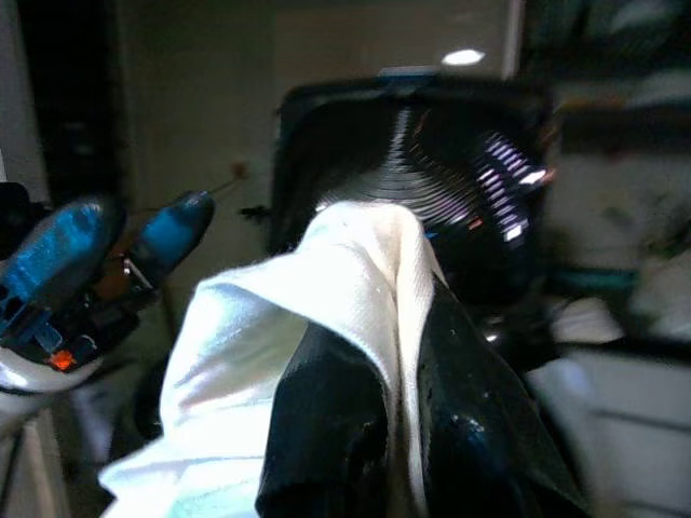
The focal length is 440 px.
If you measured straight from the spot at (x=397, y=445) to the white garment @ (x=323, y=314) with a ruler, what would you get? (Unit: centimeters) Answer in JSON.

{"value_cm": 2.2}

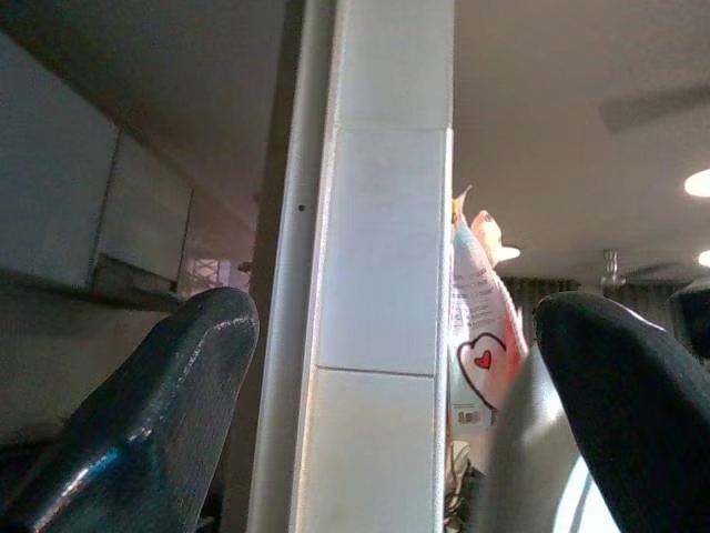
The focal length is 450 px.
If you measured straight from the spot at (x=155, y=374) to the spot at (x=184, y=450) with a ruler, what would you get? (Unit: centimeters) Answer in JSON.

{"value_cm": 1.2}

